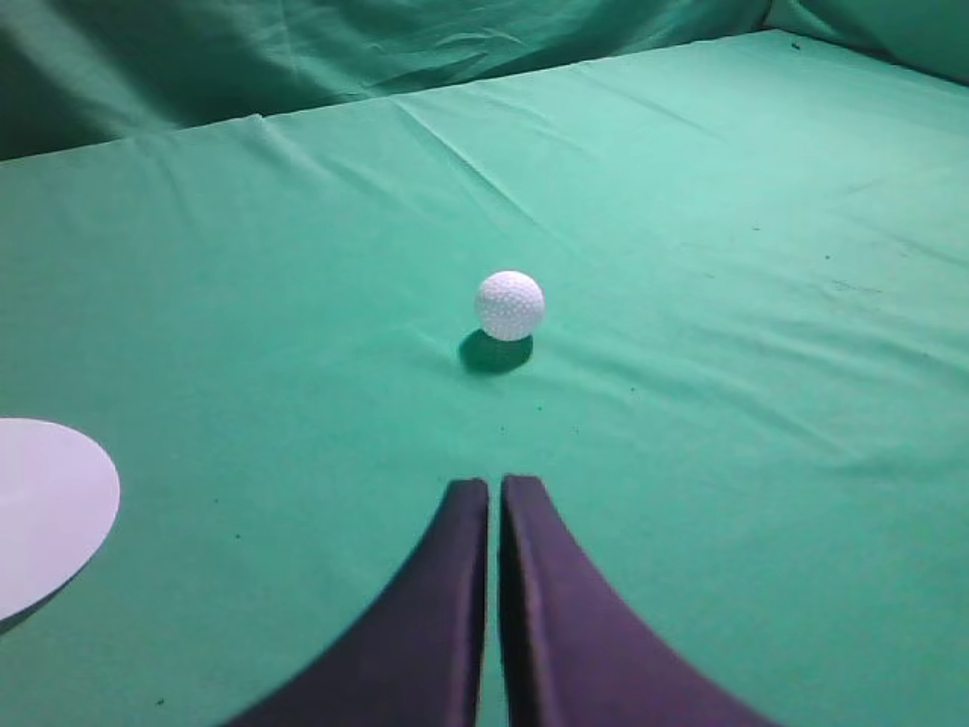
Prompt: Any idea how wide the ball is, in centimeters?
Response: Approx. 3.8 cm

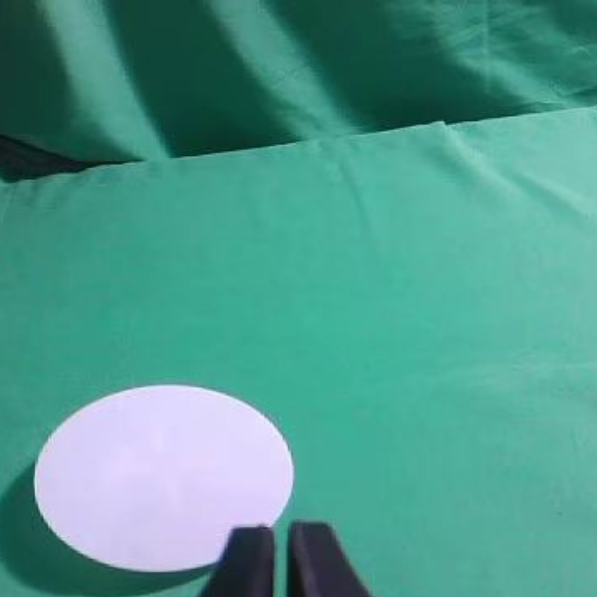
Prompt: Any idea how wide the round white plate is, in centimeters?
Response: Approx. 11.7 cm

